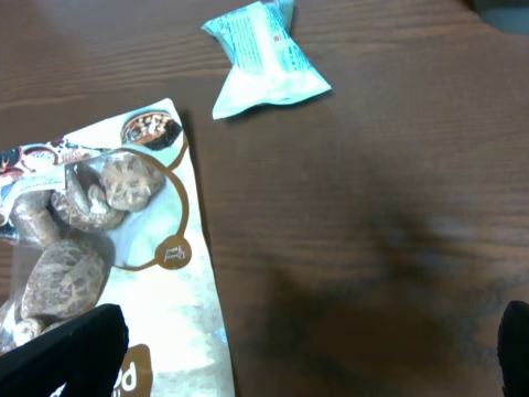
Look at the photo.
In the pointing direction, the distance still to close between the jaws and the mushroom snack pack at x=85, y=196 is 13 centimeters.
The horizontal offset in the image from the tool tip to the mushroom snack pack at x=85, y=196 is 13 centimeters to the left.
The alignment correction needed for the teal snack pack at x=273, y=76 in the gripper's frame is 1 centimeter to the left and 4 centimeters up.
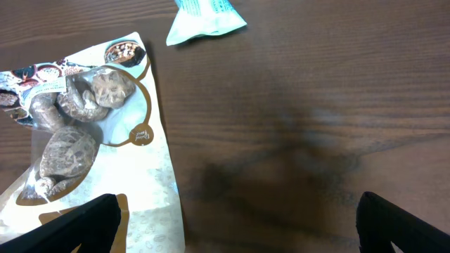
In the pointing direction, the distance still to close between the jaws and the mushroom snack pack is 13 centimeters.
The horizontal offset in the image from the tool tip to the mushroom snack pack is 14 centimeters to the left.
